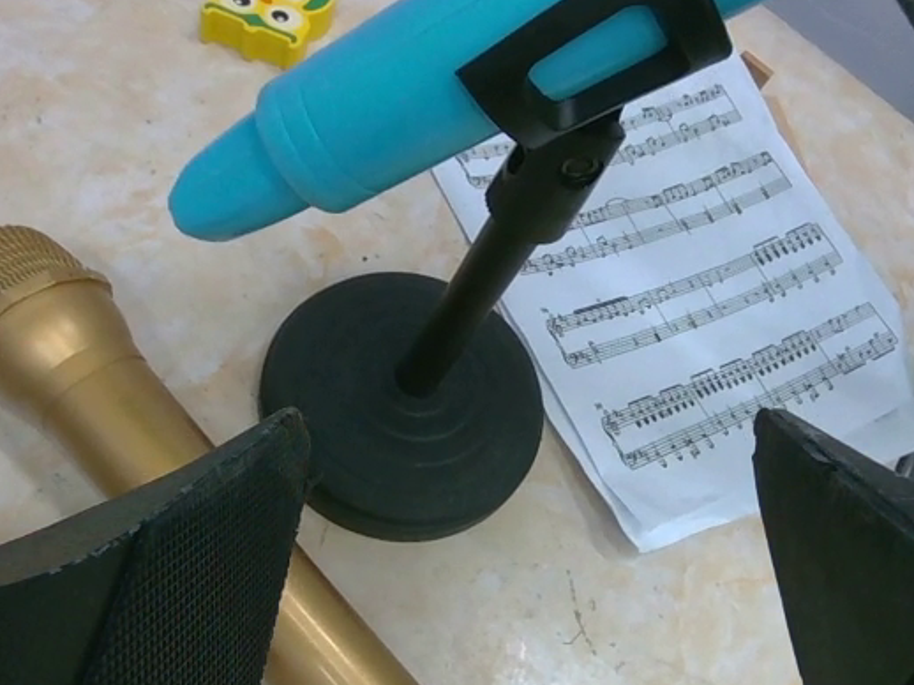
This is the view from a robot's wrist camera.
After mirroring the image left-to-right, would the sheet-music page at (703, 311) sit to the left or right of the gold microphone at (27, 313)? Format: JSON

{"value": "left"}

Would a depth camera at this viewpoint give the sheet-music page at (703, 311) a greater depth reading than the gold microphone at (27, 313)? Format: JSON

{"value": "yes"}

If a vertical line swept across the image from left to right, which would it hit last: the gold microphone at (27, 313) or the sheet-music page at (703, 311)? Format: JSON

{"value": "the sheet-music page"}

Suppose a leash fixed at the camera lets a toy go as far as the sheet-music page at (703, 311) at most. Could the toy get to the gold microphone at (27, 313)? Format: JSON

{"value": "yes"}

